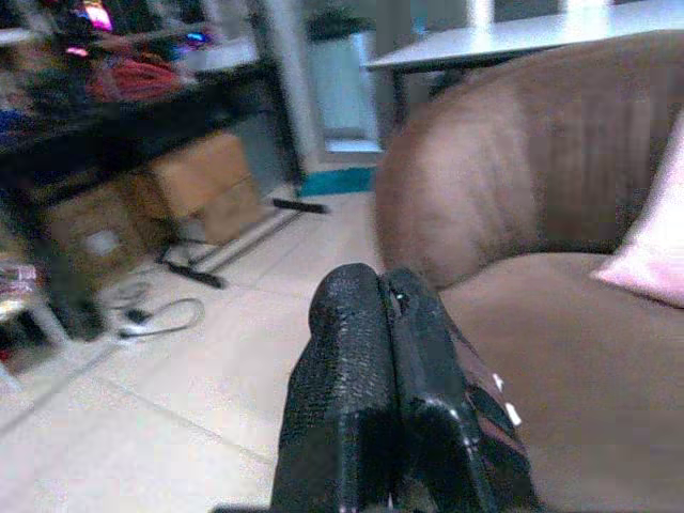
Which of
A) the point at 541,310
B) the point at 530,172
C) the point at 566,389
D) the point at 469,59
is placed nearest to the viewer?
the point at 566,389

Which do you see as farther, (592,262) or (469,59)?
(469,59)

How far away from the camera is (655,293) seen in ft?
2.18

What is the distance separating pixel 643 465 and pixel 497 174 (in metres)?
0.51

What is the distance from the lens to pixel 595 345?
60.5 cm

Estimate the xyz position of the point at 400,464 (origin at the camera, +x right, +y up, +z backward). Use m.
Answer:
(0.008, -0.030, -0.063)

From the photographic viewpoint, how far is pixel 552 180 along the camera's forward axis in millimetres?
813

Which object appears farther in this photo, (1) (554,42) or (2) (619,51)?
(1) (554,42)

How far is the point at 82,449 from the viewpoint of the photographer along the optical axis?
1.11 m

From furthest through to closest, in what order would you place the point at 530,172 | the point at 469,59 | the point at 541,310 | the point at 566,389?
the point at 469,59
the point at 530,172
the point at 541,310
the point at 566,389

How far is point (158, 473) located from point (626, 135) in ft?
3.94

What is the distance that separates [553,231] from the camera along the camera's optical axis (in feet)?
2.79

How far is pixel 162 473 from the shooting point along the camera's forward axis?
39.49 inches

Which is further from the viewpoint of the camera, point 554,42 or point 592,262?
point 554,42

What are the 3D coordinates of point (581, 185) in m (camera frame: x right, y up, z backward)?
(0.431, 0.133, -0.798)

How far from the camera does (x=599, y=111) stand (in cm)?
77.6

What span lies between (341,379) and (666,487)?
56.6 cm

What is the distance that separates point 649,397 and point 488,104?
1.820ft

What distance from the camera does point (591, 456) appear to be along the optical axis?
0.50 metres

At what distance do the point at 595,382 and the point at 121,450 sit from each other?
1.08 meters

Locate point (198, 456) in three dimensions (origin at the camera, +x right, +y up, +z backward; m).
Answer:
(-0.356, -0.475, -1.030)

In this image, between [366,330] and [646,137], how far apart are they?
0.88 metres

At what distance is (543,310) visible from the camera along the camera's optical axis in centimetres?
69.0
